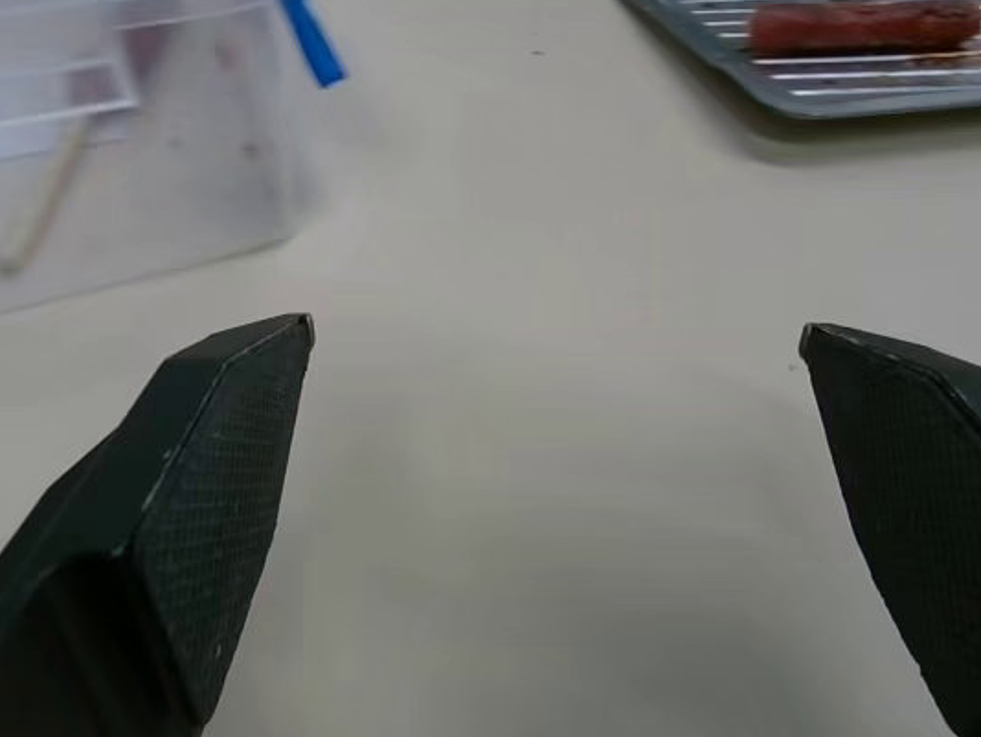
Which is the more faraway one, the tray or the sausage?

the tray

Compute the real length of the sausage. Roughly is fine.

8 cm

